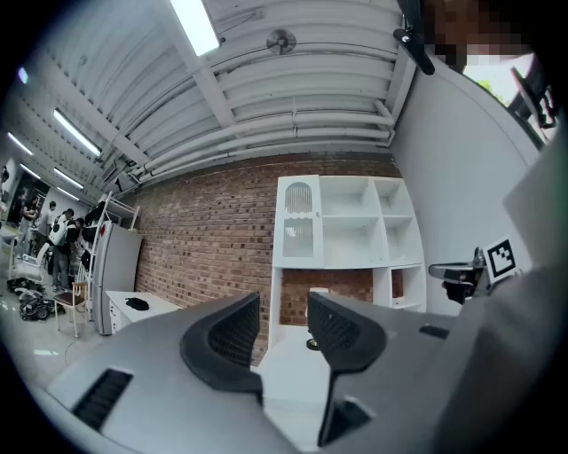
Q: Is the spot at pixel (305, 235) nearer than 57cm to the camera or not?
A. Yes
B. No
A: B
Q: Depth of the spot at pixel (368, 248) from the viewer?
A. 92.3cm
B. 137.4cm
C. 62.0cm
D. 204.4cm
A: A
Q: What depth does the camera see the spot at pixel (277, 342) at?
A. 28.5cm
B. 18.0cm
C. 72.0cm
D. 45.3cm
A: C
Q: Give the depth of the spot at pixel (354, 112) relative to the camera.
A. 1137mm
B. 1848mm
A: A
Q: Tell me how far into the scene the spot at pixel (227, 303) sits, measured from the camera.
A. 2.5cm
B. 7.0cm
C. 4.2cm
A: B
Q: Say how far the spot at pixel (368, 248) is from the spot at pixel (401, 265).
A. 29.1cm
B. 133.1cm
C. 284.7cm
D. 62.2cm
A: A
